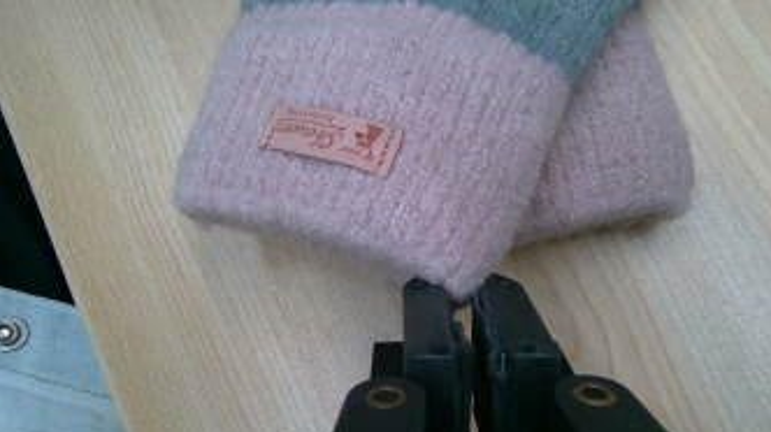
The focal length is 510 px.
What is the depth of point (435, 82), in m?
0.110
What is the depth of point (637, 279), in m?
0.124
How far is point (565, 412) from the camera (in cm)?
6.5
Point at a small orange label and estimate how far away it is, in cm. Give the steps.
Pixel: (328, 126)
Edge pixels: (271, 122), (395, 152)
Size in the image = √((395 - 271)² + (152 - 122)²) = 128 px
Real size ≈ 3.0 cm
Depth = focal length · real size / size in the image = 510 · 3.0 / 128 = 12.0 cm
